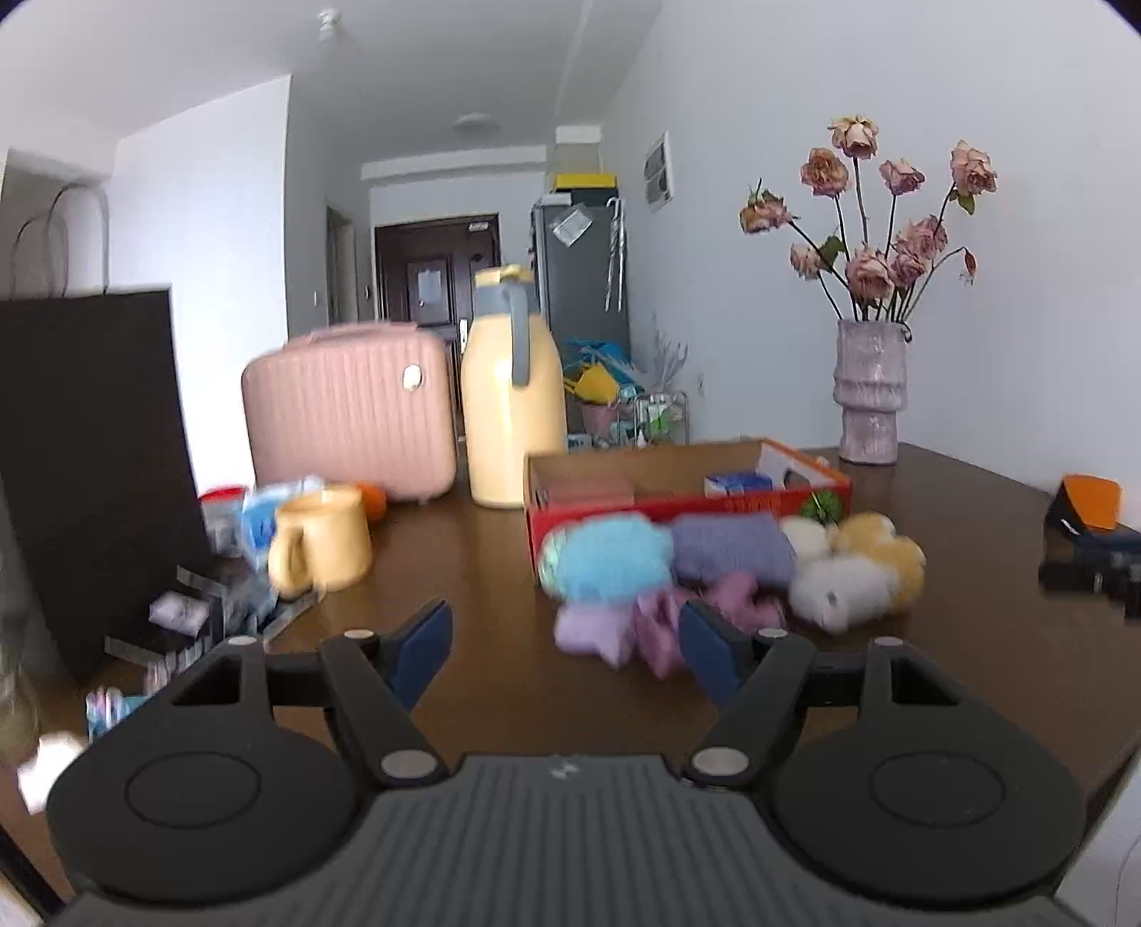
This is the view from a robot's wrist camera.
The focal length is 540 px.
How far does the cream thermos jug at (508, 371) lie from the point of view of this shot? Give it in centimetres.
65.2 cm
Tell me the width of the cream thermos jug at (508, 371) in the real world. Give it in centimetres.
13.3 cm
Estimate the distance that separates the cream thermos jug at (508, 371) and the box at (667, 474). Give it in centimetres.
24.6 cm
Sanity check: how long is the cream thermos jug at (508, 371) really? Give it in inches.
12.1 in
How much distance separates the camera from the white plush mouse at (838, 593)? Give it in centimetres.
34.8 cm
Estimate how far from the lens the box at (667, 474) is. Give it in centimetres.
69.9 cm
